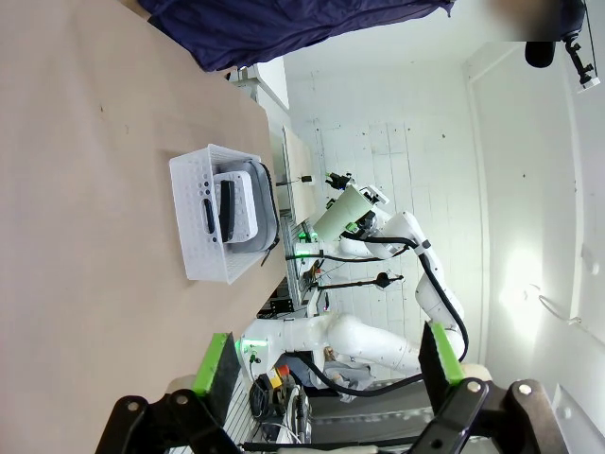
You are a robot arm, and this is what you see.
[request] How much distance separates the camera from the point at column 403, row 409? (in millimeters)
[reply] 3867 mm, roughly.
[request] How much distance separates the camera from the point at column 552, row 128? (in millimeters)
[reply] 2053 mm, roughly.
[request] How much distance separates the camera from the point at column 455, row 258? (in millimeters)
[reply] 3884 mm, roughly.
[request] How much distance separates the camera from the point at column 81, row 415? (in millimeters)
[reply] 258 mm, roughly.
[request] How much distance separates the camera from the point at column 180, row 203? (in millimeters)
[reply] 508 mm, roughly.
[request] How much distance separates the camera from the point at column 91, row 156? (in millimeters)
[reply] 321 mm, roughly.
